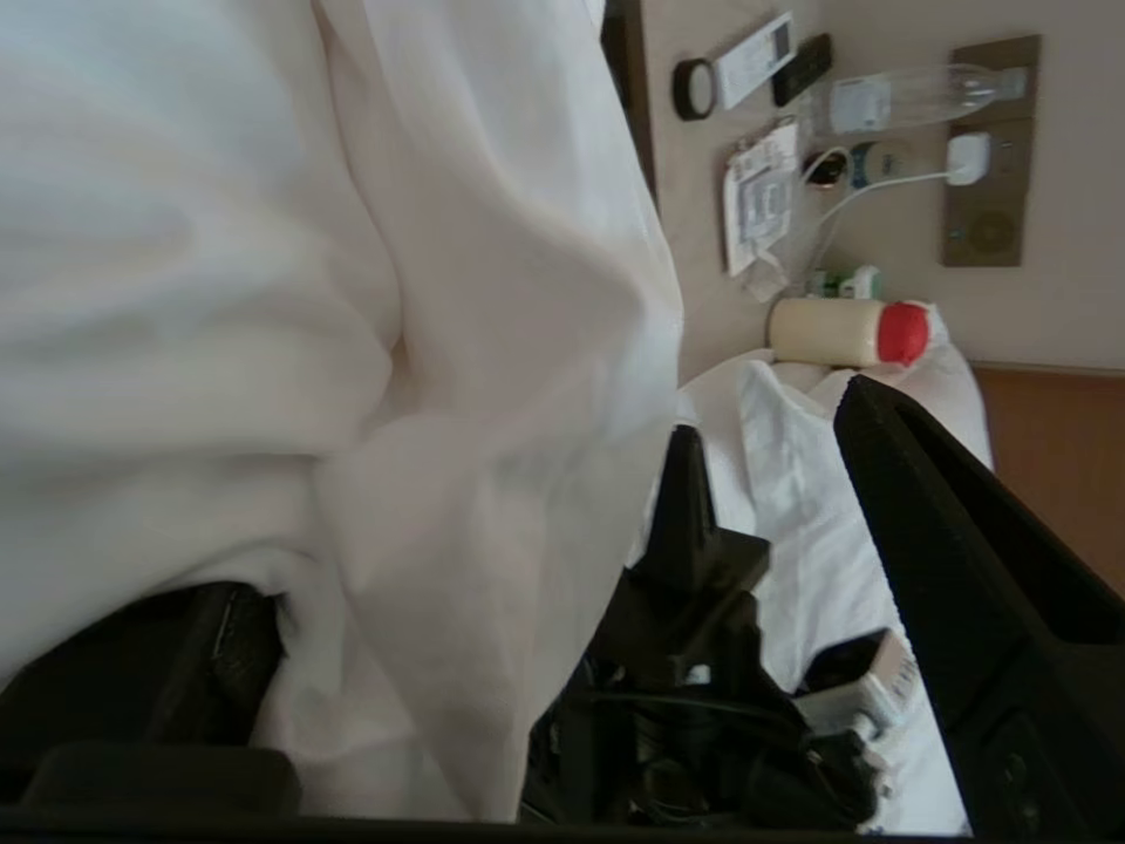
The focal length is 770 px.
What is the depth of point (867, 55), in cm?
95.9
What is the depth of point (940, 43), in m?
0.91
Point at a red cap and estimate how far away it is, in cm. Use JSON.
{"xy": [904, 333], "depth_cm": 89.7}
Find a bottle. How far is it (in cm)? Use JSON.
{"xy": [914, 96], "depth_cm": 92.5}
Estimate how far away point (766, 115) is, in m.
0.88
